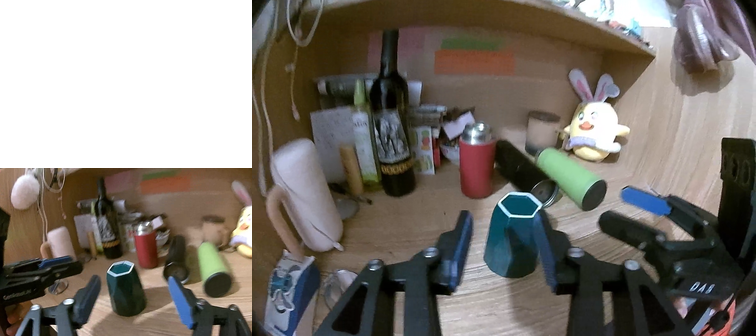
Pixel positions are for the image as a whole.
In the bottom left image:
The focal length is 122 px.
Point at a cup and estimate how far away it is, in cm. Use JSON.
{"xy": [125, 289], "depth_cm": 18.8}
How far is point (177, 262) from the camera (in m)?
0.248
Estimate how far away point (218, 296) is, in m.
0.193
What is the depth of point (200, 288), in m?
0.236
